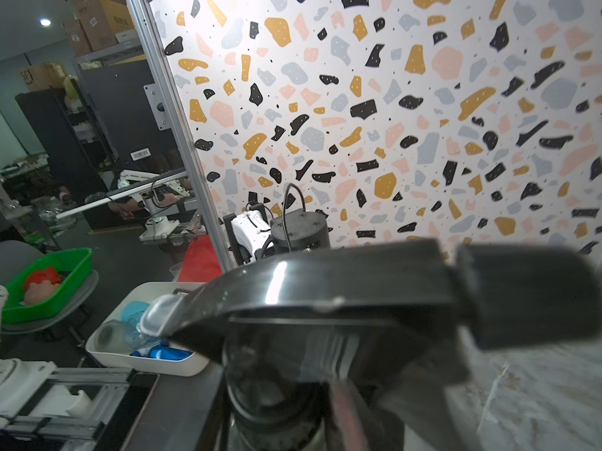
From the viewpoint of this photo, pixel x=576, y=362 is 56 centimetres away.
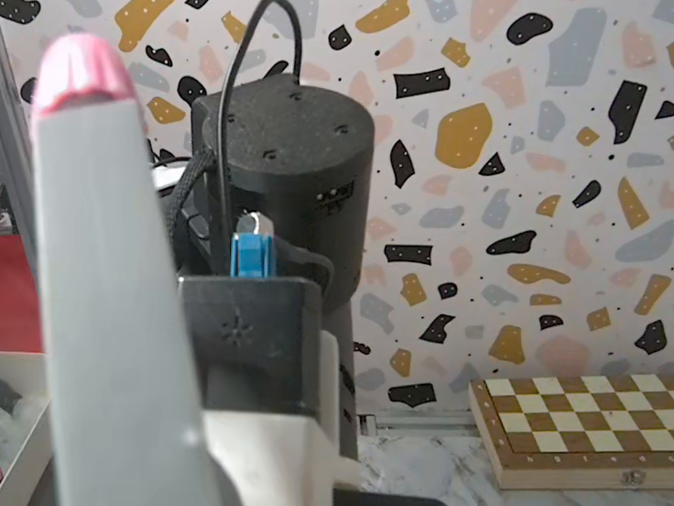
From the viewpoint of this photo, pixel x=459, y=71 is 65 centimetres away.
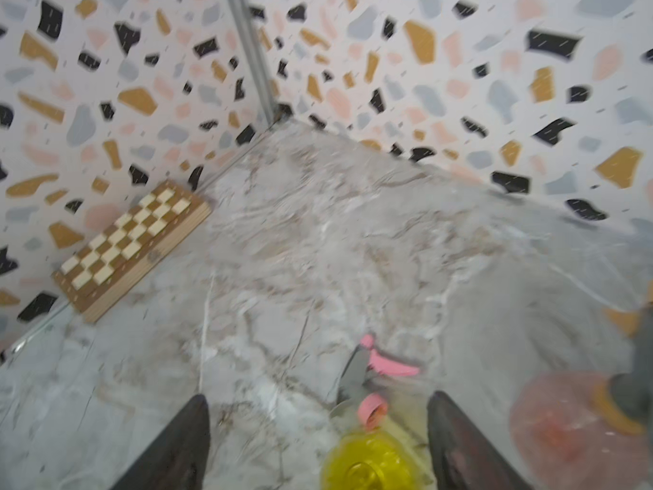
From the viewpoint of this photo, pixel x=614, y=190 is 42 centimetres away.
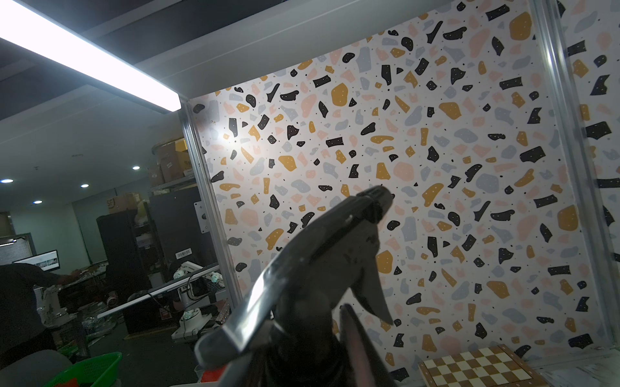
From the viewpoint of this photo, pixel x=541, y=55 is 58 centimetres away.
